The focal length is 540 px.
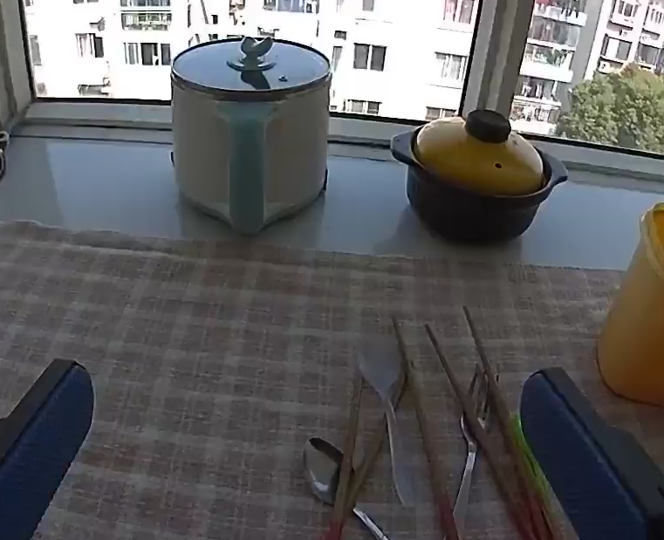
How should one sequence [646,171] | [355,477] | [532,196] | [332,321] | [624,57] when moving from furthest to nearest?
[646,171]
[624,57]
[532,196]
[332,321]
[355,477]

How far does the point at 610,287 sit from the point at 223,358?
0.403 meters

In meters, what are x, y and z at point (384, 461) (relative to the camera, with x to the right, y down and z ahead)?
(0.038, 0.136, 0.365)

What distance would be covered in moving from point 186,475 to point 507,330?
30.1 centimetres

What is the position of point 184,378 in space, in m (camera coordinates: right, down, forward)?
(-0.113, 0.085, 0.401)

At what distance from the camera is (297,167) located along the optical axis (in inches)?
21.00

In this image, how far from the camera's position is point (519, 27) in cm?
58.7

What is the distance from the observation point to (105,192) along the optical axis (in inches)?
22.79

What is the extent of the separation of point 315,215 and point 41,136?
42.2cm

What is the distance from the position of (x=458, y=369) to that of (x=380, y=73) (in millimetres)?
424

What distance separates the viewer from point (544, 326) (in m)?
0.476

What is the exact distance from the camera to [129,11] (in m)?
0.621

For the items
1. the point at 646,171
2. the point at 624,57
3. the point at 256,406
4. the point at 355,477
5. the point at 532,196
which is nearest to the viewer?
the point at 355,477

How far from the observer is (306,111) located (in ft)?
1.642

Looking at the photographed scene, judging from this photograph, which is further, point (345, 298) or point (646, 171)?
point (646, 171)

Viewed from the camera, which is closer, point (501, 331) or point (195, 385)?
point (195, 385)

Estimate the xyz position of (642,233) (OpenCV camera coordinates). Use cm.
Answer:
(24.5, -2.3, 37.3)

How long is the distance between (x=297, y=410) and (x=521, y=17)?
520mm

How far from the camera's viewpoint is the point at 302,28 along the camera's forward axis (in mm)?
641

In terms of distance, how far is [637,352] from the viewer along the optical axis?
0.384 m

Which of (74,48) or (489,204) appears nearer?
(489,204)

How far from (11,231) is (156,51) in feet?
1.055

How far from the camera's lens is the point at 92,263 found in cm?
48.4
